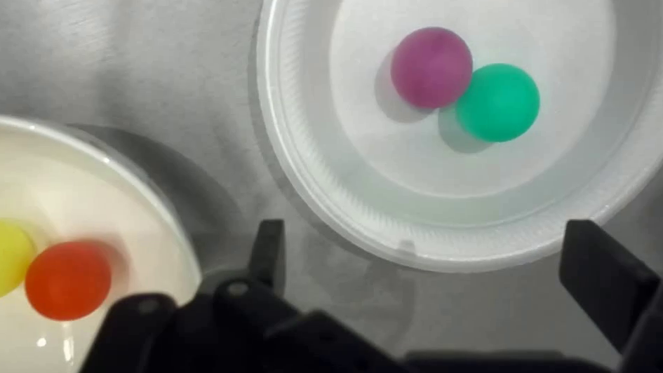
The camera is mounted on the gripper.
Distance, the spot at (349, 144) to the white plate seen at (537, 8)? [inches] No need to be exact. 5 in
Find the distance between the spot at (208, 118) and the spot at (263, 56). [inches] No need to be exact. 2 in
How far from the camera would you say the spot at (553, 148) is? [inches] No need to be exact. 12 in
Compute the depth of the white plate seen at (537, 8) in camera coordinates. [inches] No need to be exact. 11 in
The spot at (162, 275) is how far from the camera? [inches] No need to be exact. 11 in
